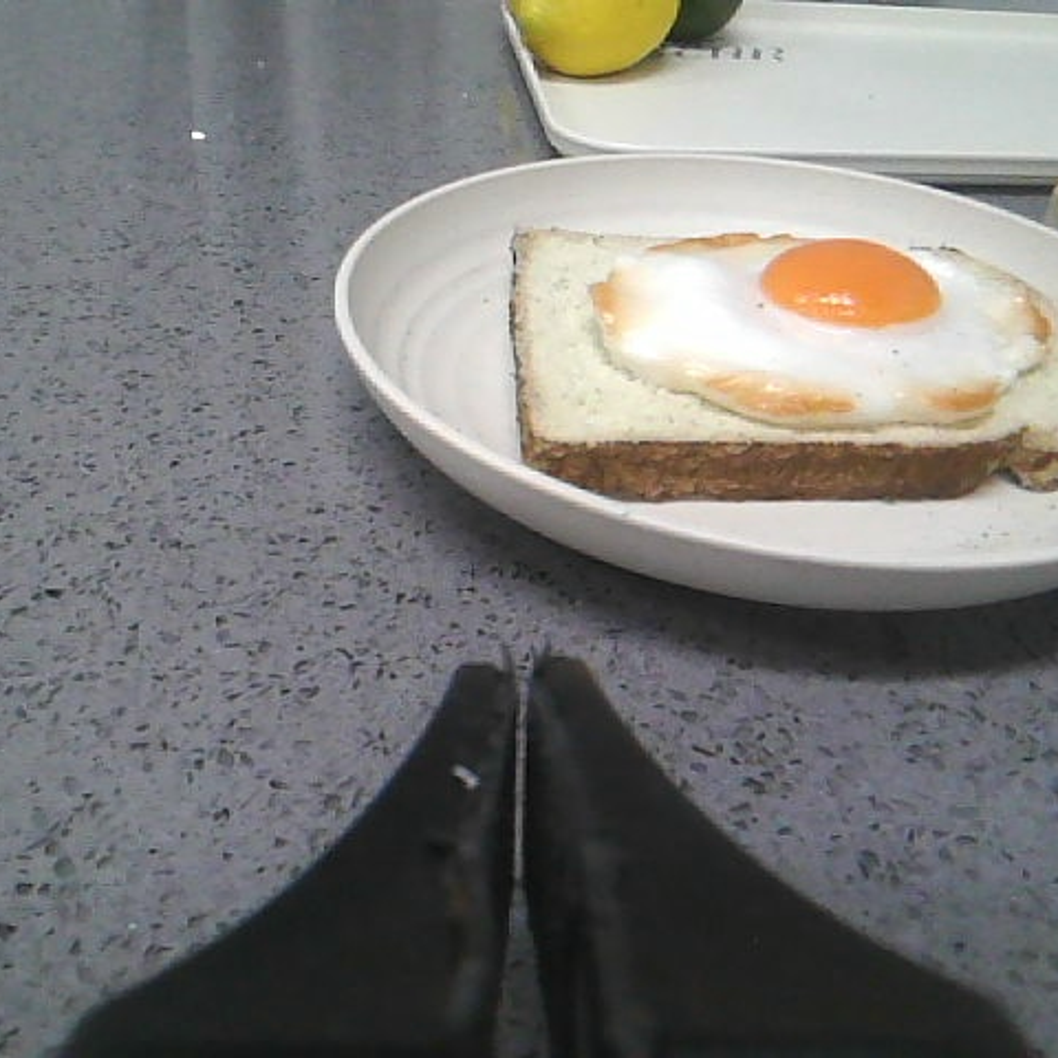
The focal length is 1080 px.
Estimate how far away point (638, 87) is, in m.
0.494
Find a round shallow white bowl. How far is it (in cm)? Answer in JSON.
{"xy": [424, 276], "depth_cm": 28.7}
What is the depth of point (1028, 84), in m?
0.536
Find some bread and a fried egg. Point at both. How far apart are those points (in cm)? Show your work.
Bread: pixel (631, 439), depth ≈ 21.8 cm
Fried egg: pixel (792, 331), depth ≈ 23.7 cm
Difference in the image plane ≈ 4.4 cm
Depth difference = 23.7 - 21.8 = 1.9 cm
Total distance = √(difference in the image plane² + depth difference²) = √(4.4² + 1.9²) = 4.8 cm
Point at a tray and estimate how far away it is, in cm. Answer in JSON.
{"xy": [924, 93], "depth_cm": 51.4}
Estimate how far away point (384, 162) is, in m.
0.402
